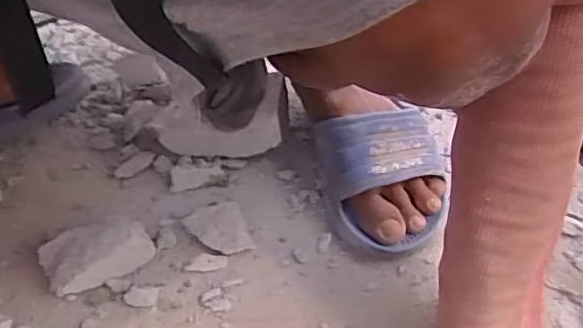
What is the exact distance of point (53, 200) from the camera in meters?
0.548

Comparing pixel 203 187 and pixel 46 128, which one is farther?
pixel 46 128

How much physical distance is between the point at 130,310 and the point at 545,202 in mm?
309

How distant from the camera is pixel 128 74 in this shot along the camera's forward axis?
0.660 metres

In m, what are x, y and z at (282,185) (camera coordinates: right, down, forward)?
(-0.007, 0.021, 0.555)

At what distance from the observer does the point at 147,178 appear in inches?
22.23

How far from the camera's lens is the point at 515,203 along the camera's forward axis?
326 mm

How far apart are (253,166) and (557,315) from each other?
12.07 inches

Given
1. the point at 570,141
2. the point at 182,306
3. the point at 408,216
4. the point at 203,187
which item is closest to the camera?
the point at 570,141

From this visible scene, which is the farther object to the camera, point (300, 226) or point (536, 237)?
point (300, 226)

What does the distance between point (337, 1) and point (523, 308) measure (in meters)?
0.295

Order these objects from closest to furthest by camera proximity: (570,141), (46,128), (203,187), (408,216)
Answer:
1. (570,141)
2. (408,216)
3. (203,187)
4. (46,128)

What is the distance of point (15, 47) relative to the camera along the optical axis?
1.160 ft

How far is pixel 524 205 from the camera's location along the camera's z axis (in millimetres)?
327

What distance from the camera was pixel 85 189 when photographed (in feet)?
1.830

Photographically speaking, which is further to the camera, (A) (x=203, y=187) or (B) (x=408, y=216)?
(A) (x=203, y=187)

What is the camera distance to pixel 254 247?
49.4 centimetres

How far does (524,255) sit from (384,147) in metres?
0.189

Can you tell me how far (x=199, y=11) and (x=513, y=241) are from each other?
0.235 metres

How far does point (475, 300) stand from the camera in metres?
0.346

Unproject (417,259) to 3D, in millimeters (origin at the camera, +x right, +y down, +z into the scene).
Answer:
(107, 81, 481)

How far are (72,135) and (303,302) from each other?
0.313 m

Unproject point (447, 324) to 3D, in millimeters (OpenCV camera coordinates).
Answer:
(101, 104, 363)
